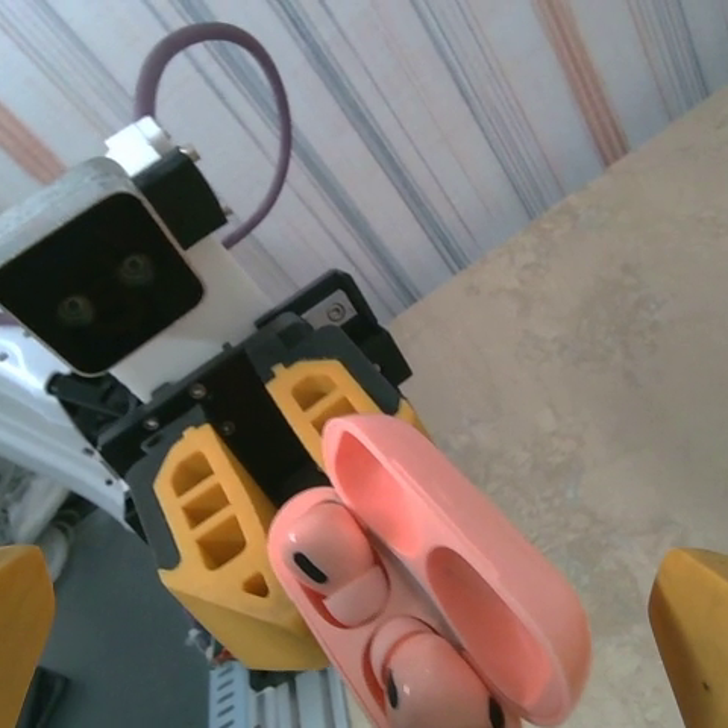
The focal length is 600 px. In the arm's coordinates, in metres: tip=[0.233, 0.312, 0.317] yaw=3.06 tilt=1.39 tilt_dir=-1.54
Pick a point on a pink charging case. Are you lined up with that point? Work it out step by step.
Pink charging case: pixel (464, 572)
Where the gripper would land, going straight down: (397, 615)
Offset right in the picture ~ 0.014 m
Offset up in the picture ~ 0.001 m
Picture right, in the arm's axes = (cos(yaw), sin(yaw)) = (cos(3.06), sin(3.06)) = (-0.997, 0.082)
Picture up, in the arm's axes = (-sin(yaw), cos(yaw)) = (-0.082, -0.997)
Move = offset right * picture right + offset up * picture up = 0.014 * (-0.997, 0.082) + 0.001 * (-0.082, -0.997) = (-0.014, 0.000) m
Goal = tip + move = (0.233, 0.312) + (-0.014, 0.000) = (0.219, 0.312) m
Length of the move = sqrt((-0.014)**2 + 0.000**2) = 0.014 m
Lined up (within 0.02 m)? 0.014 < 0.02, so yes
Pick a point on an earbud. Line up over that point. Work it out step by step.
Earbud: pixel (329, 557)
Where the gripper would land, going straight down: (397, 615)
Offset right in the picture ~ -0.008 m
Offset up in the picture ~ 0.007 m
Picture right, in the arm's axes = (cos(yaw), sin(yaw)) = (cos(3.06), sin(3.06)) = (-0.997, 0.082)
Picture up, in the arm's axes = (-sin(yaw), cos(yaw)) = (-0.082, -0.997)
Move = offset right * picture right + offset up * picture up = -0.008 * (-0.997, 0.082) + 0.007 * (-0.082, -0.997) = (0.007, -0.008) m
Goal = tip + move = (0.233, 0.312) + (0.007, -0.008) = (0.240, 0.304) m
Length of the move = sqrt(0.007**2 + (-0.008)**2) = 0.011 m
Already lined up (within 0.02 m)? 0.011 < 0.02, so yes
